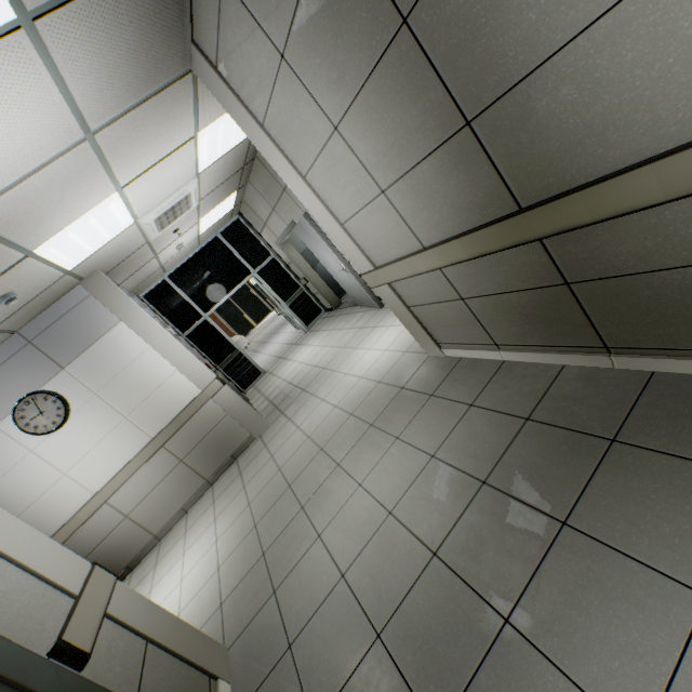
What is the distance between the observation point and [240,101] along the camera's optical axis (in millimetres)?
2674

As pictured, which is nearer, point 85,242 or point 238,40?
point 238,40

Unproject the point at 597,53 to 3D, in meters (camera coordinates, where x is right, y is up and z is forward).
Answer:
(0.82, 0.96, 1.13)

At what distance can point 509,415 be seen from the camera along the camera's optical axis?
2.34 meters

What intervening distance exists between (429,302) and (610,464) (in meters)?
1.71

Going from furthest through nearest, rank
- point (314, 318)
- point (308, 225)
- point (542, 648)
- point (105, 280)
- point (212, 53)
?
point (314, 318) > point (308, 225) > point (105, 280) > point (212, 53) > point (542, 648)

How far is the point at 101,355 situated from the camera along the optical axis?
4.77 metres

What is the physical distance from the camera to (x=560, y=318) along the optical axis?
209cm

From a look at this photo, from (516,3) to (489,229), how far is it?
3.00ft

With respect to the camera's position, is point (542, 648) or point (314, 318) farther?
point (314, 318)

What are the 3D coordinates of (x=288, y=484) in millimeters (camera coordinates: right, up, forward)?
(-621, -1493, 3717)

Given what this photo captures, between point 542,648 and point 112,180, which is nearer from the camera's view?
point 542,648

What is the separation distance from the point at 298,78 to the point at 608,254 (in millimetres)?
1994

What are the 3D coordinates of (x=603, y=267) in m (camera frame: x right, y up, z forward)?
(1.24, 0.38, 1.66)

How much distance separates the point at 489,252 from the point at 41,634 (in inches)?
118

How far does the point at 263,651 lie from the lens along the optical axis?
2.27 m

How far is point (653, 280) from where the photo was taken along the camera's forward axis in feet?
5.07

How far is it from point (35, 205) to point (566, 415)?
161 inches

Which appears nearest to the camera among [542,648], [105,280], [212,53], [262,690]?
[542,648]

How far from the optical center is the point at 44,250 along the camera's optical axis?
333cm

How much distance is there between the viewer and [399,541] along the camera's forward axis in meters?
2.19

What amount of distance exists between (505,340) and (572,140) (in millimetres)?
1519

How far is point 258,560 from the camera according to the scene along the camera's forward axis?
3055 mm
